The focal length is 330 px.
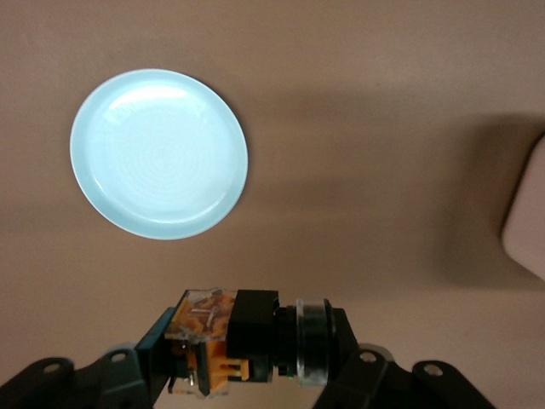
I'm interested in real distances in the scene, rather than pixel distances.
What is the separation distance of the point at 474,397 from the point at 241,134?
1.030 feet

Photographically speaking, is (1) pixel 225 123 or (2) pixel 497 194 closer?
(1) pixel 225 123

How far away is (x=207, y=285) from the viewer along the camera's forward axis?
0.44m

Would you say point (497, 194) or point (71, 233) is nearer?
point (71, 233)

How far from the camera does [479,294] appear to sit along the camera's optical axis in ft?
1.66

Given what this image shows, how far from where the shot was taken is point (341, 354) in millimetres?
119

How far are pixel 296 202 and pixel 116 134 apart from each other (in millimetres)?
220

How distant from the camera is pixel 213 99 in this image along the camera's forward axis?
0.35 metres

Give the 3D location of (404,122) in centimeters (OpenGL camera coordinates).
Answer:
(15.6, 10.4, -39.9)

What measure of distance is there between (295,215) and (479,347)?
1.334 feet

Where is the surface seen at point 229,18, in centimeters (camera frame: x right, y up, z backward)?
(-4.7, 19.5, -33.7)

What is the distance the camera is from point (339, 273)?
459 millimetres

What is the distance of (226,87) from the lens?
35.9cm

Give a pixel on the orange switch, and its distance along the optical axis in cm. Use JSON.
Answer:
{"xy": [209, 322], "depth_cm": 13.0}

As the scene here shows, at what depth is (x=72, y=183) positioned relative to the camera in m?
0.37

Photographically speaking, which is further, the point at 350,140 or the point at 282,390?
the point at 282,390

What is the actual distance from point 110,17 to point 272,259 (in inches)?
12.68

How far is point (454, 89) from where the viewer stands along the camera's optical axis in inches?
15.50
